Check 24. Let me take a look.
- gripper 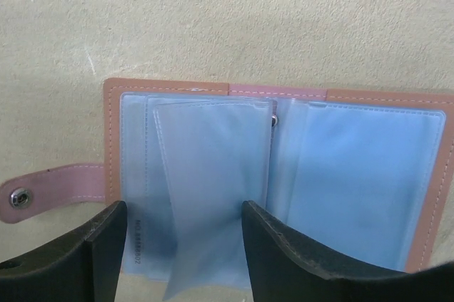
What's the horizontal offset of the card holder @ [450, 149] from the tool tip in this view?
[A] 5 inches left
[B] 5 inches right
B
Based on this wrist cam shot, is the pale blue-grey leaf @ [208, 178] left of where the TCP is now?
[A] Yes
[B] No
B
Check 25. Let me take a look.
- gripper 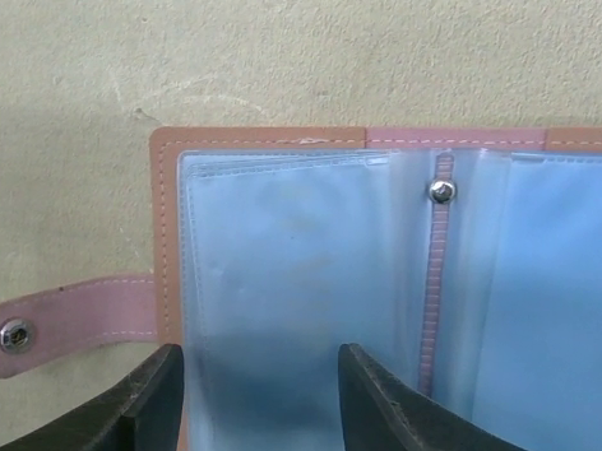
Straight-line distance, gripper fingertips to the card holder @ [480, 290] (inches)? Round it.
2 inches.
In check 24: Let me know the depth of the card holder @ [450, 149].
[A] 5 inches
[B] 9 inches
A
